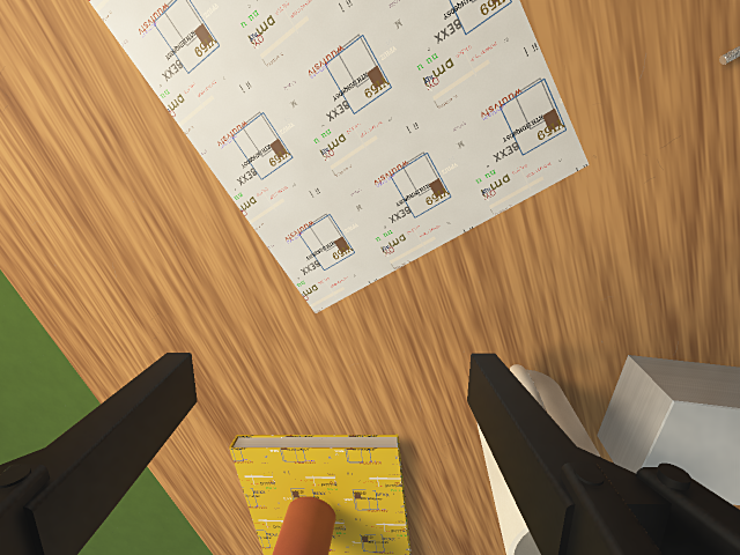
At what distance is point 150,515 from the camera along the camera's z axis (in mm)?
1722

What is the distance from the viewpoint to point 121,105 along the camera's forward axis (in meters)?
0.240

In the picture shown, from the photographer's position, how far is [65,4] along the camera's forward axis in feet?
0.727

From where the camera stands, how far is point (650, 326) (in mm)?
255

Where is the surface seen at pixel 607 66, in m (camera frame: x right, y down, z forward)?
(0.133, -0.118, 0.203)

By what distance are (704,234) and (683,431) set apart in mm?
125

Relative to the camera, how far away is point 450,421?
30.5 cm

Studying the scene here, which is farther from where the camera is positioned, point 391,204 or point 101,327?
point 101,327

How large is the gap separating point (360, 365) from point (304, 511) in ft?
0.480

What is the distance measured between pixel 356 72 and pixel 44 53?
203mm

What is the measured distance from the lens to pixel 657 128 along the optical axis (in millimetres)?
211

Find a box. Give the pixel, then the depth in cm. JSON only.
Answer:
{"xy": [678, 421], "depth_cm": 22.3}

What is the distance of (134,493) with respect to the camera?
1675 mm

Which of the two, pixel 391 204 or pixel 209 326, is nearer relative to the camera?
pixel 391 204

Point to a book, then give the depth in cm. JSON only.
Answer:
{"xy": [328, 478], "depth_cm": 32.3}

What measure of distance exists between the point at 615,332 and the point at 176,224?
32.8cm

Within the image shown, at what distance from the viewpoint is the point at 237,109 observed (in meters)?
0.233

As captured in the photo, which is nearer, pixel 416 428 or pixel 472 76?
pixel 472 76

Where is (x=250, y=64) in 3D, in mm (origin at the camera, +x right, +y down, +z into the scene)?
(-73, -131, 222)
